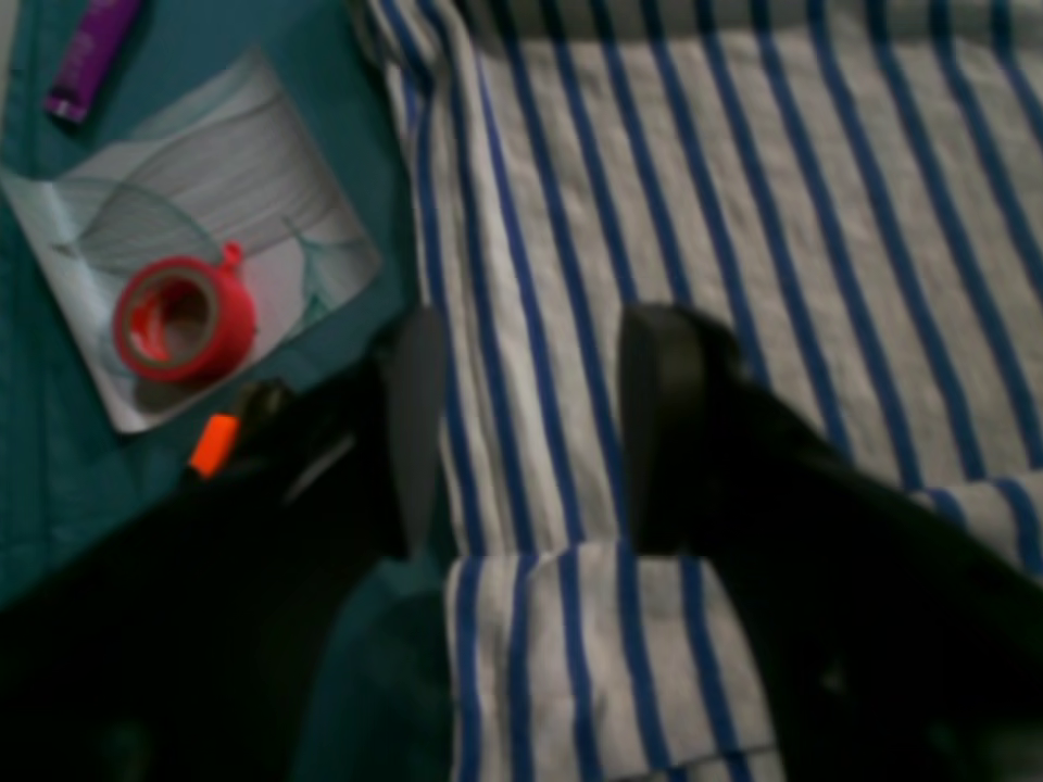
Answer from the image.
Input: Suppose the image is cut down the middle and the two halves trade places. Would the purple lighter near (83, 74) then sit in the right-hand half? Answer in JSON.
Output: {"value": "yes"}
Input: Ranking the objects by how close they appear to the image's bottom edge, closest first, does the red tape roll near (184, 313) rank above the purple lighter near (83, 74)? Answer in JSON.
Output: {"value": "yes"}
Input: With pixel columns counted from the left edge, is the purple lighter near (83, 74)'s column minus the centre column negative or positive? Answer in JSON.
Output: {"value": "negative"}
